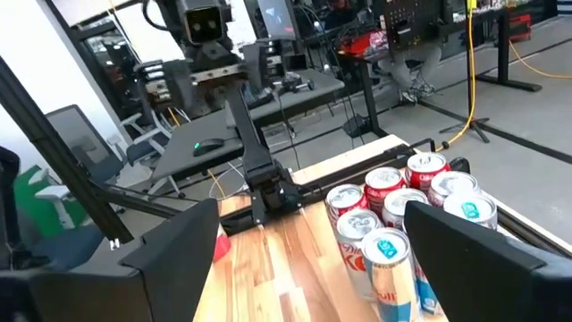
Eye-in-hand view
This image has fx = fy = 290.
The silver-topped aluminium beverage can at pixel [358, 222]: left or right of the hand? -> right
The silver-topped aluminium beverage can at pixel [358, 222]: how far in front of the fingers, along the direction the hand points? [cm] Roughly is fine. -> roughly 23 cm
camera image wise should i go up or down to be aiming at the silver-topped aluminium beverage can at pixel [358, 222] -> down
